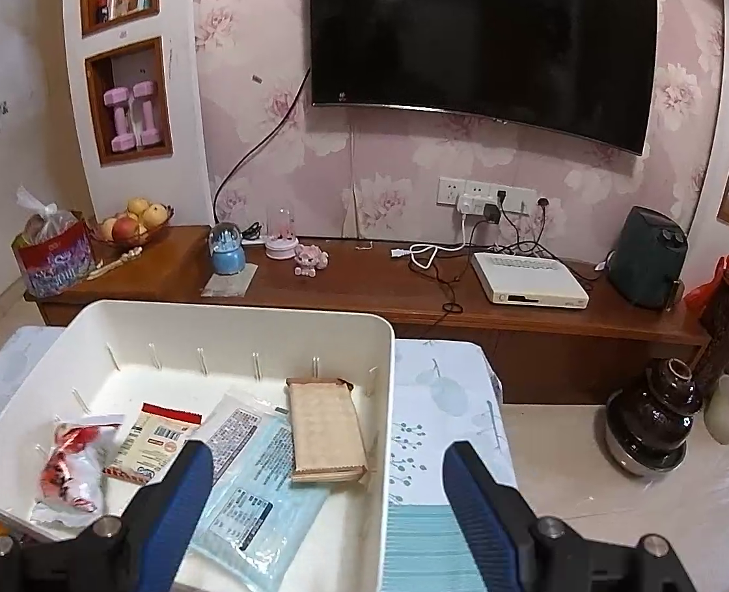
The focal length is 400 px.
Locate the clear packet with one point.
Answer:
(254,498)

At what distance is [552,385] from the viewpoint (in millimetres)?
1164

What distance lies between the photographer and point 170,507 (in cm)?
7.3

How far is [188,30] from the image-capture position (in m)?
0.871

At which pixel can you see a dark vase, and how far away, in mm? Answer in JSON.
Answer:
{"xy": [651, 413], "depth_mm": 941}

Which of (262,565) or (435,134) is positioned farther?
(435,134)

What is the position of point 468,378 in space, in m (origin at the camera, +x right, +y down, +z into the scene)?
(0.112, 0.085, 0.406)

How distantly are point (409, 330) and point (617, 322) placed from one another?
0.664m

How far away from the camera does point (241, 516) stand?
23.7 cm

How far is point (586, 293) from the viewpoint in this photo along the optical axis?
108.0cm

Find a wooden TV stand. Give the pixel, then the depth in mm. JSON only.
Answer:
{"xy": [390, 290], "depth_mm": 1095}

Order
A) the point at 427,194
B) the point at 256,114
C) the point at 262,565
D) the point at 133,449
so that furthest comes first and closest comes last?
the point at 427,194 > the point at 256,114 > the point at 133,449 > the point at 262,565

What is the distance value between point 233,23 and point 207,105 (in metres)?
0.285

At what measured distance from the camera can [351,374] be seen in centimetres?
37.2

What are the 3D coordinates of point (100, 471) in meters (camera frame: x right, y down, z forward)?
(-0.215, 0.140, 0.250)

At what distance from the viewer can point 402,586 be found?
0.226 metres

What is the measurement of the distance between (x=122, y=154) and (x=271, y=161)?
0.502m

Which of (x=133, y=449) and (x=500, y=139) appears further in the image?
(x=500, y=139)

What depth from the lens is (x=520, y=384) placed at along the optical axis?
1164 millimetres

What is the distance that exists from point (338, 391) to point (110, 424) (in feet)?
0.670
